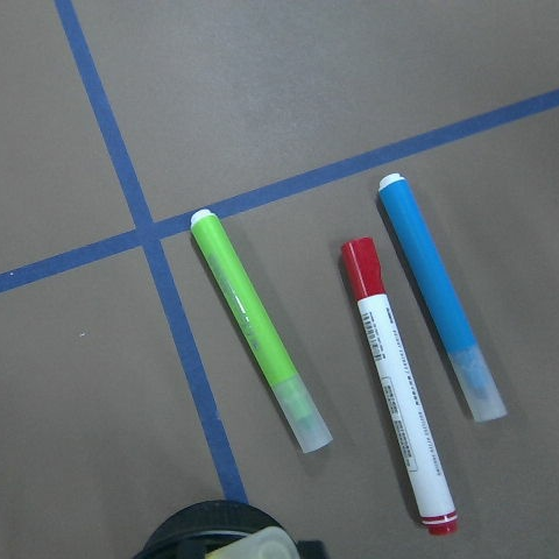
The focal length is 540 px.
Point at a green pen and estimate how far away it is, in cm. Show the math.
Position in the image: (264, 342)
Endpoints: (197, 212), (319, 447)
Size in pixels = sqrt((319 - 197)^2 + (447 - 212)^2) = 265 px
True size: about 13.2 cm
Distance from the camera = focal length * true size / size in pixels = 540 * 13.2 / 265 = 26.9 cm
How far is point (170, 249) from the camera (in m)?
0.292
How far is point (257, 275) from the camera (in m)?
0.288
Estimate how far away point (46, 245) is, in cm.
29.3
